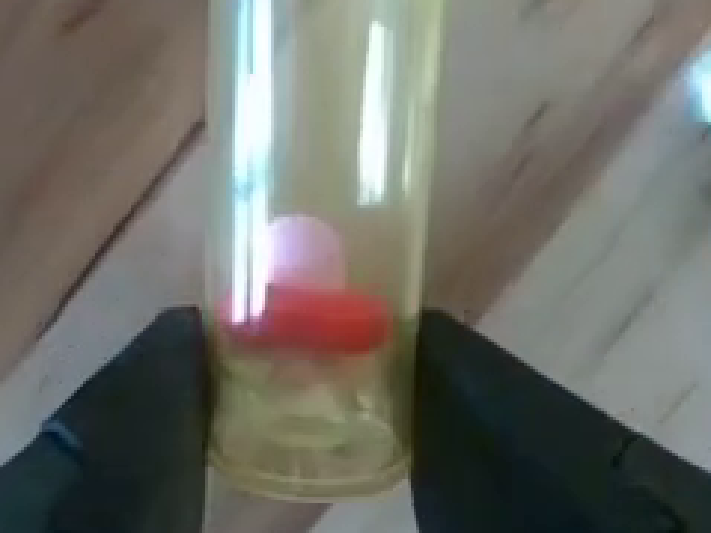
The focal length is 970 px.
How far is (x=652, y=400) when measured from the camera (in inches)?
5.53

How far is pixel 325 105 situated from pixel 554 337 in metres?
0.056

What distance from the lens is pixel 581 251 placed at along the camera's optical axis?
0.436 ft

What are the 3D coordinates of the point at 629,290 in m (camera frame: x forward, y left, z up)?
(0.136, -0.036, -0.003)

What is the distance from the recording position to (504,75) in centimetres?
12.5

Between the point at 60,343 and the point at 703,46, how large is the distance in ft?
0.302

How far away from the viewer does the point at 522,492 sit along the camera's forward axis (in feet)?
0.249

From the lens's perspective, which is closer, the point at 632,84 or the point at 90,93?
the point at 90,93

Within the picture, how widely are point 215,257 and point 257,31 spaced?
0.078 ft

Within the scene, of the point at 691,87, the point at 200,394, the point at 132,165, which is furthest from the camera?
the point at 691,87

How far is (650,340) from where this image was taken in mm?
138

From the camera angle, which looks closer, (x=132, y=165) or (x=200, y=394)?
(x=200, y=394)

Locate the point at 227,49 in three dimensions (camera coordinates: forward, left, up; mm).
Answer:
(96, 13, 22)

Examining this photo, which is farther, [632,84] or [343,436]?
[632,84]

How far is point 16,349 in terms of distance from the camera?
11.3 centimetres

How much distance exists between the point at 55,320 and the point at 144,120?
1.04 inches

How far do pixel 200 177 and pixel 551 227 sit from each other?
0.047m

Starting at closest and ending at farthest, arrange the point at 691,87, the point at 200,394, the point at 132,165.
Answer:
1. the point at 200,394
2. the point at 132,165
3. the point at 691,87

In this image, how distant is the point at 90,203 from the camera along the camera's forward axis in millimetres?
112

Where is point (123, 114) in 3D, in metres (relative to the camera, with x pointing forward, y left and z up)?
(0.111, 0.028, 0.018)

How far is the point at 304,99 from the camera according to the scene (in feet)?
0.307

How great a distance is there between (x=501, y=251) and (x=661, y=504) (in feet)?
0.206

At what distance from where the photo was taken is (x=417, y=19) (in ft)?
0.317
